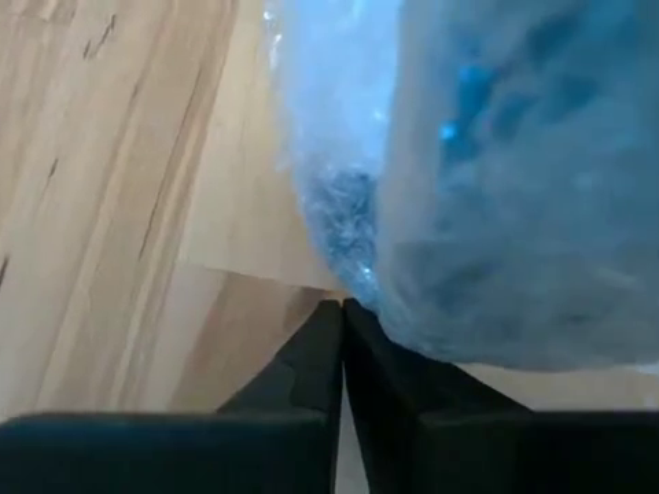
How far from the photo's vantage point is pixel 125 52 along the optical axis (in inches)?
4.76

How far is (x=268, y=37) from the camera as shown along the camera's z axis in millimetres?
127

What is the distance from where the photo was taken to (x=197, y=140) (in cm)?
11.8

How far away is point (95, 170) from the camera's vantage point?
112 millimetres

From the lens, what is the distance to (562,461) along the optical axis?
3.6 cm

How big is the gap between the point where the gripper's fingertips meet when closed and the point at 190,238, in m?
0.045

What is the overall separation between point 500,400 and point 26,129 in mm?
125

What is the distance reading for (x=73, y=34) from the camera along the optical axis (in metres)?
0.120

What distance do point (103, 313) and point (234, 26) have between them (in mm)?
88

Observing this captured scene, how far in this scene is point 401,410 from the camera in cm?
6.4

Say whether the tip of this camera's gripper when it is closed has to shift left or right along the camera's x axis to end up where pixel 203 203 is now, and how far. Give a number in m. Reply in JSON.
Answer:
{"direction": "left", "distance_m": 0.037}

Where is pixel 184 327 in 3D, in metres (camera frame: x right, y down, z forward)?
(-0.035, 0.019, 0.104)

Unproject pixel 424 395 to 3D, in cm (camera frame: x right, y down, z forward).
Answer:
(1.3, 2.1, 6.3)

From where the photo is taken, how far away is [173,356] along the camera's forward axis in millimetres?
102

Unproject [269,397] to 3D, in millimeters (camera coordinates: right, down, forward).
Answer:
(-8, 21, 60)

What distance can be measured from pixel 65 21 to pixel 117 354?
0.308ft

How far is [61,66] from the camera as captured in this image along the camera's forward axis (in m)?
0.117

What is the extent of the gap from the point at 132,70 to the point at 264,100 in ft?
0.122

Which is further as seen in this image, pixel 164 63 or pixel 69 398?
pixel 164 63

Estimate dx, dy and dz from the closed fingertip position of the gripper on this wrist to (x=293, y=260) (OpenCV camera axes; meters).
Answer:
(-0.014, -0.016, 0.005)

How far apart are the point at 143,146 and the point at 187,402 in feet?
0.218

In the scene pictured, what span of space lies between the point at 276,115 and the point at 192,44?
0.107ft
